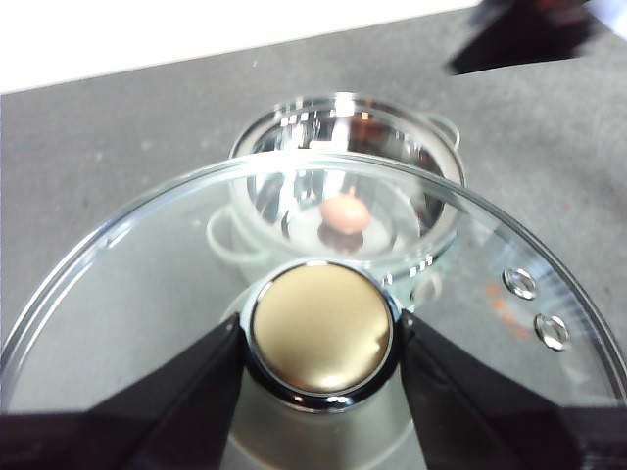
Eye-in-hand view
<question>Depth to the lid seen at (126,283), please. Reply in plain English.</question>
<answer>49.5 cm or so.</answer>
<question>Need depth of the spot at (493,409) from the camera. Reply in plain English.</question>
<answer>It's about 7.7 cm away.</answer>
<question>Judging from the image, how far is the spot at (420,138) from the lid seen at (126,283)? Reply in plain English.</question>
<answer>Estimated: 36.2 cm.</answer>
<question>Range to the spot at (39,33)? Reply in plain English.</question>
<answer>Looks like 65.1 cm.</answer>
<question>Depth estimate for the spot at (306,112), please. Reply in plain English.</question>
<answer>About 50.2 cm.</answer>
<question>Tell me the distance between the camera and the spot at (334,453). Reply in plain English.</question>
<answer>It's about 11.9 cm away.</answer>
